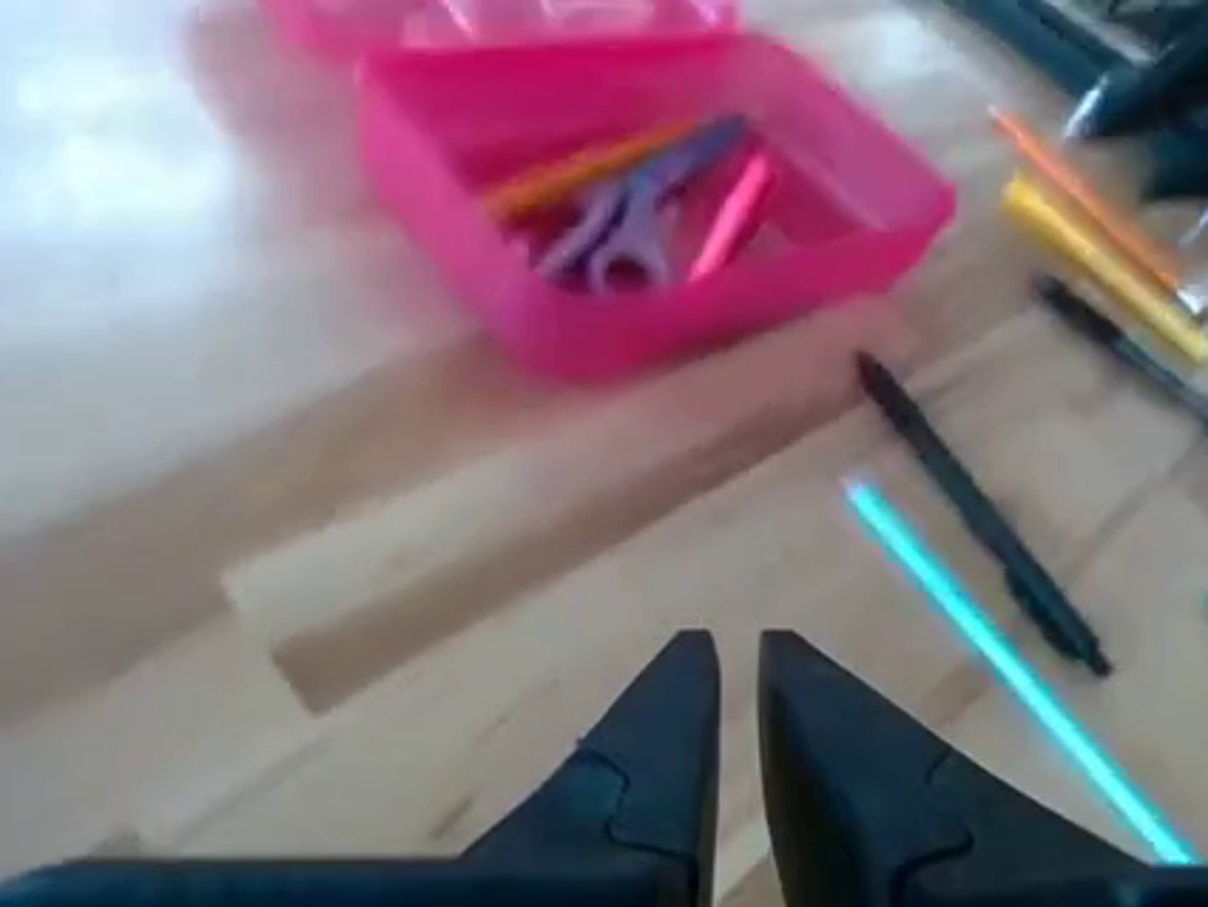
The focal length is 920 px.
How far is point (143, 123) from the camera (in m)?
0.29
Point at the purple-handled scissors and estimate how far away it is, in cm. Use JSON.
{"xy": [612, 240], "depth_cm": 32.8}
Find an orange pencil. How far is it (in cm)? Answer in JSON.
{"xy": [1144, 251], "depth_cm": 48.4}
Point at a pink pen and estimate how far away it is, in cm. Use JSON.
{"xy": [731, 223], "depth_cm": 35.1}
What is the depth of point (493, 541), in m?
0.25
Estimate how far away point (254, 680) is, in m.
0.21
